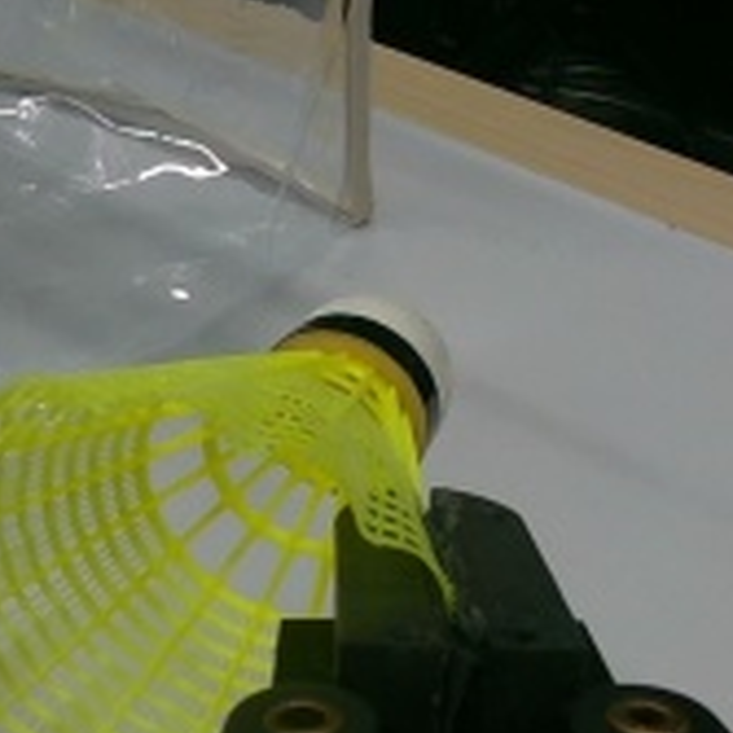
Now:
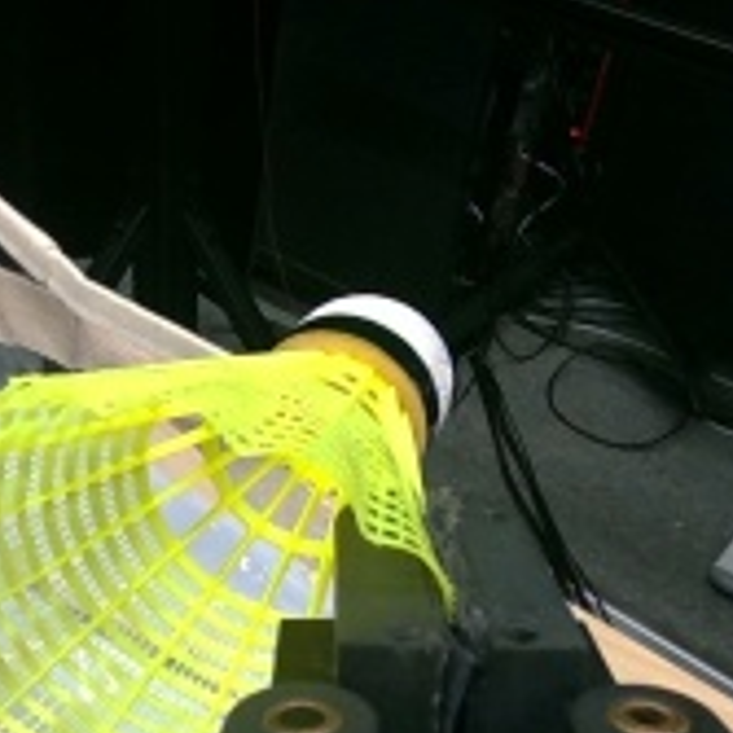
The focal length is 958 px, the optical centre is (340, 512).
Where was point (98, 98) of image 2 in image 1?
out of view
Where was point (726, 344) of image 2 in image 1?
[723, 98]
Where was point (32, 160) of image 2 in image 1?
out of view
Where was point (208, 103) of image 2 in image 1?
out of view
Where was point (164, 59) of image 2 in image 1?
out of view
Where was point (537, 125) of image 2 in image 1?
out of view
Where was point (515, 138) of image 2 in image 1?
out of view
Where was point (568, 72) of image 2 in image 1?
out of view
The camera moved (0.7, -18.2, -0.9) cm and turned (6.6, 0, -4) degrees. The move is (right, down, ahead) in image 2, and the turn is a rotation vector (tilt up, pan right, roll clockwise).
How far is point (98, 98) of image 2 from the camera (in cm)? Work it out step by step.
In image 1: out of view, so can't triangulate
Estimated depth ≈ 133.2 cm
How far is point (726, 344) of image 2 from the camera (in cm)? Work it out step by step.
In image 1: (723, 98)
Lens distortion: small
With the camera's turn undone = (723, 98) rotated by (-6.6, 0, 4) degrees = (731, 249)
Shift in y = 249 - 344 = -95 px
Pixels from centre = 249 - 512 = -263 px
Depth = (focal length * move down - pixels from centre * move ahead) / shift = (958 * (-18.2) - (-263) * (-0.9)) / (-95) = (-17435.6 - 236.7) / (-95) = -17672.3 / (-95) = 186.0 cm
